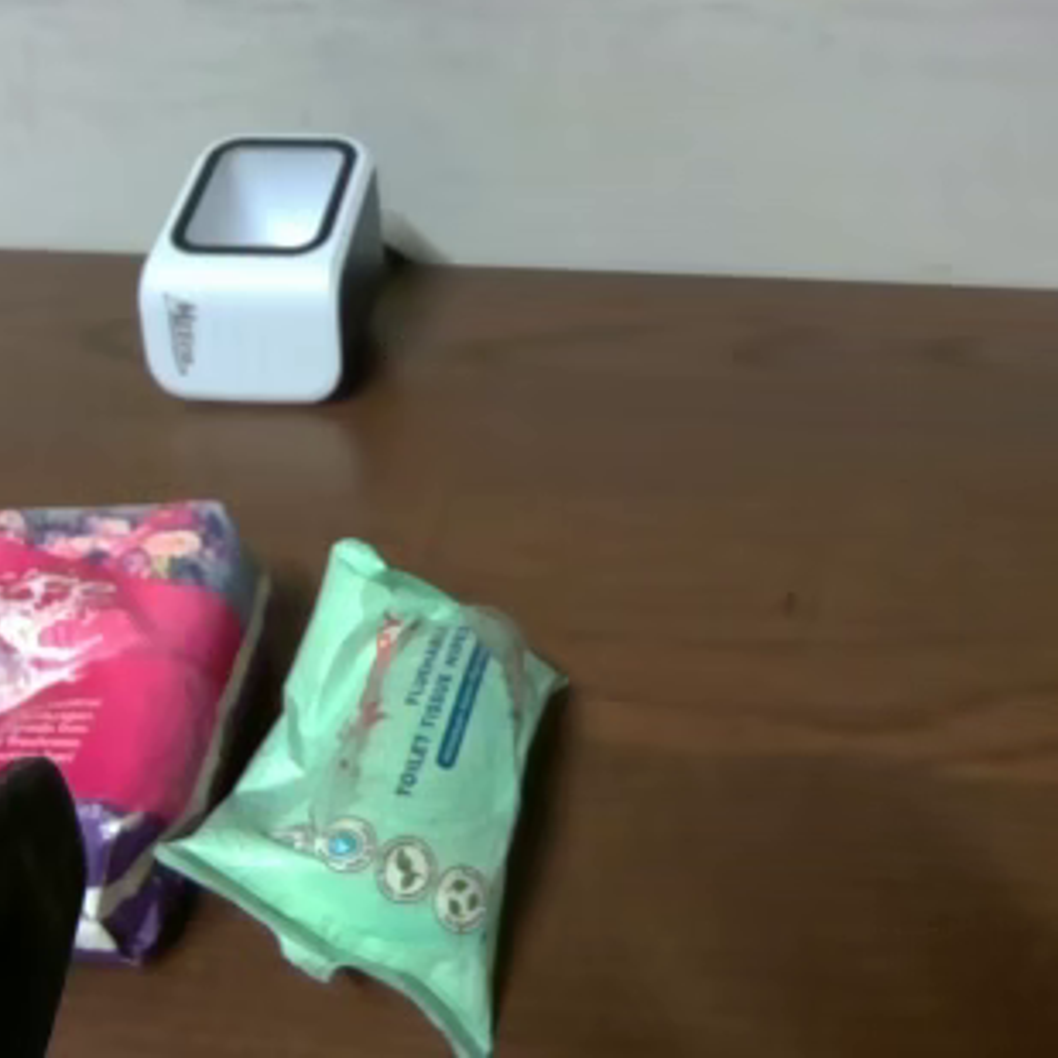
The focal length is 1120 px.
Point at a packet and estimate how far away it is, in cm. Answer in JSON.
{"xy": [354, 840], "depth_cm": 24.3}
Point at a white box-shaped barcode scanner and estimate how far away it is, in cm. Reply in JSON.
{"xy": [268, 255], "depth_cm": 46.4}
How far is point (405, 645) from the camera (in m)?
0.29
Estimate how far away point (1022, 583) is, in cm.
37.3
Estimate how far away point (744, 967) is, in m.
0.26
